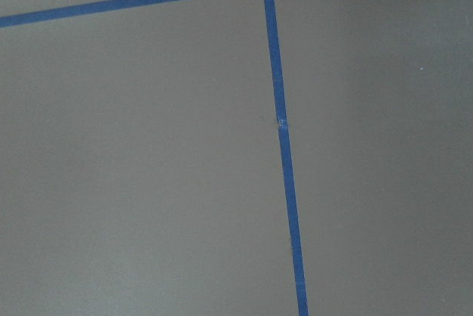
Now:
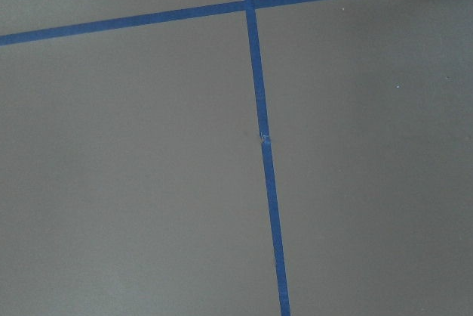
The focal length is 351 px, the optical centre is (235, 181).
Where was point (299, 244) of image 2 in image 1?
[316, 233]
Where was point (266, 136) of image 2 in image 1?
[284, 121]
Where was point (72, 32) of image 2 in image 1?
[80, 12]
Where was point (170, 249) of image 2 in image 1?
[184, 238]
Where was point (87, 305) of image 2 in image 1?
[99, 294]
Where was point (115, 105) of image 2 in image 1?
[126, 89]
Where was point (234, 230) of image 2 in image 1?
[250, 218]
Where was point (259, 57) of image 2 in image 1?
[276, 38]
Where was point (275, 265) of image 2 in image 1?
[292, 254]
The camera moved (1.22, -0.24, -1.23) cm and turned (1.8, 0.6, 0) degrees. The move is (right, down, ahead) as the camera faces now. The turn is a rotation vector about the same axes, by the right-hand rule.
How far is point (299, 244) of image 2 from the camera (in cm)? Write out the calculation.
Same point in image 1: (316, 233)
Lens distortion: small
With the camera's turn undone = (316, 233) rotated by (-1.8, -0.6, 0) degrees = (313, 244)
Shift in x = 313 - 299 = 14 px
Pixels from centre = 313 - 235 = 78 px
Depth = (focal length * move right - pixels from centre * move ahead) / shift = (351 * 1.22 - 78 * (-1.23)) / 14 = (428.22 - (-95.94)) / 14 = 524.16 / 14 = 37.4 cm
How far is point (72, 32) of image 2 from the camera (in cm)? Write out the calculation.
Same point in image 1: (80, 12)
Lens distortion: small
With the camera's turn undone = (80, 12) rotated by (-1.8, -0.6, 0) degrees = (78, 25)
Shift in y = 25 - 32 = -7 px, too small to triangulate
Estimated depth ≈ 35.9 cm
